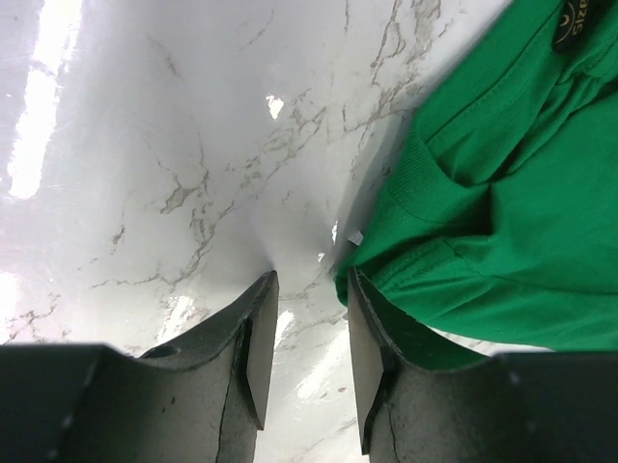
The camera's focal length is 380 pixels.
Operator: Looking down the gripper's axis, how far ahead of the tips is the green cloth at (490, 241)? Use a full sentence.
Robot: The fingertips would draw even with the green cloth at (490, 241) after a forward move of 0.018 metres.
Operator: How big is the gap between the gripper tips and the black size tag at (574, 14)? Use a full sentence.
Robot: The straight-line distance between the gripper tips and the black size tag at (574, 14) is 0.130 metres.
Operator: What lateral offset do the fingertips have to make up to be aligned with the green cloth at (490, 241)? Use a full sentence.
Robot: The side-to-side move that centers the gripper on the green cloth at (490, 241) is 0.076 metres to the right.
